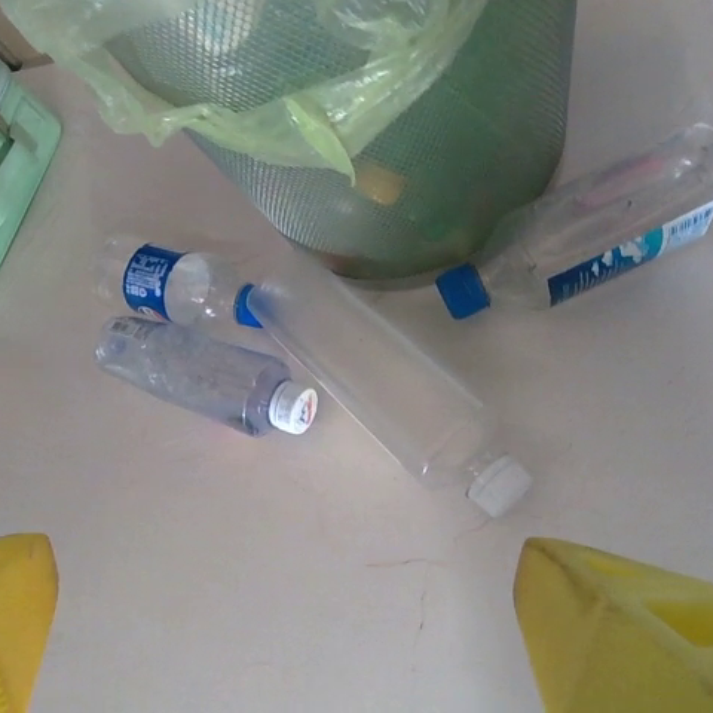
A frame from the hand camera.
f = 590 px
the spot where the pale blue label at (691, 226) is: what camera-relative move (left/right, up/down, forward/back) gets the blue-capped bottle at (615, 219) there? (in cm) right by 4.0 centimetres, down by 0.4 centimetres, back by 0.2 centimetres
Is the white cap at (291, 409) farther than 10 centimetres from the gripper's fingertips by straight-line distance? yep
